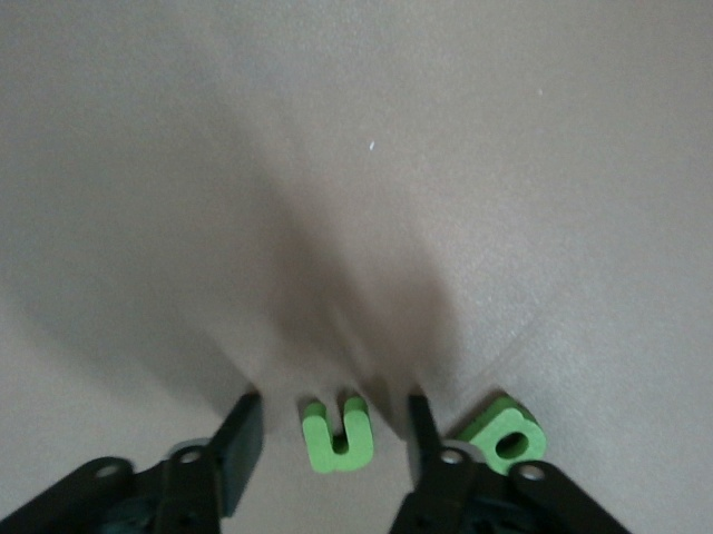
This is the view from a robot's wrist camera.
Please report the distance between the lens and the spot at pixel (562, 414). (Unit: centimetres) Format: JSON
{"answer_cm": 15.1}
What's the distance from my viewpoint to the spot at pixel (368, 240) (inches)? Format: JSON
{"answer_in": 5.3}
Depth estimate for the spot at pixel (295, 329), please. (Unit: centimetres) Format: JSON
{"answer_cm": 14.3}
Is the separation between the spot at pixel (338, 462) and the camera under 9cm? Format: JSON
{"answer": false}
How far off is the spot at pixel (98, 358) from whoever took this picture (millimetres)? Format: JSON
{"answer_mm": 146}
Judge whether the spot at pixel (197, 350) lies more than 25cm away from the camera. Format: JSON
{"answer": false}
